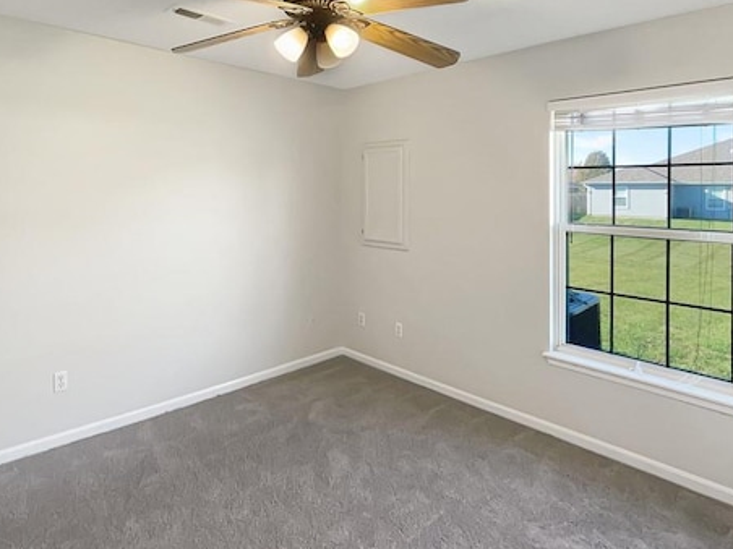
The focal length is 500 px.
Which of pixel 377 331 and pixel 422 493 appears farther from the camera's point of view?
pixel 377 331

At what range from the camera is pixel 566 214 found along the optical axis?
3.25 m

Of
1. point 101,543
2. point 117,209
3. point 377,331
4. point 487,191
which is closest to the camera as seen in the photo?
point 101,543

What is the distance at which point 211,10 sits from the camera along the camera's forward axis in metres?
2.34

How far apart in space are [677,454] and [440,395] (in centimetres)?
146

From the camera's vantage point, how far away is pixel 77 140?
2.71 meters

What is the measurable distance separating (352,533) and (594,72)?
275 centimetres

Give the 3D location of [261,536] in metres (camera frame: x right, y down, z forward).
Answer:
(-0.47, 1.15, 2.23)

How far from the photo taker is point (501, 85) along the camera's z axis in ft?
10.8

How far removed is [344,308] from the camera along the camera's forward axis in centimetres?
457

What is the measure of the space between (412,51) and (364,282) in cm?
249

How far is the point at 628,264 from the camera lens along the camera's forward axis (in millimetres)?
3078

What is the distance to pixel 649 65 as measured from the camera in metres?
2.73

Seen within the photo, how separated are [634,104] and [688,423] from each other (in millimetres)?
1697

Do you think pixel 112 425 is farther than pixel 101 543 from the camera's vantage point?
Yes

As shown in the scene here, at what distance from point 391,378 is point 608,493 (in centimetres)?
177

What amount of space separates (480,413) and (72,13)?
11.4 feet

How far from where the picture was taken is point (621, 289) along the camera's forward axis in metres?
3.12

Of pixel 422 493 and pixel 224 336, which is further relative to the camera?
pixel 224 336

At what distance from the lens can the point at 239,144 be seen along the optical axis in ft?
11.7

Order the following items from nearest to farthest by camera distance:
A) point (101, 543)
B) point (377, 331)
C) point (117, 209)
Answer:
point (101, 543)
point (117, 209)
point (377, 331)

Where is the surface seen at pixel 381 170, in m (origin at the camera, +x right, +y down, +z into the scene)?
(0.11, -0.86, 4.08)

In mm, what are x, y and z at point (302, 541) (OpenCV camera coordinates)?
(-291, 1155, 2220)
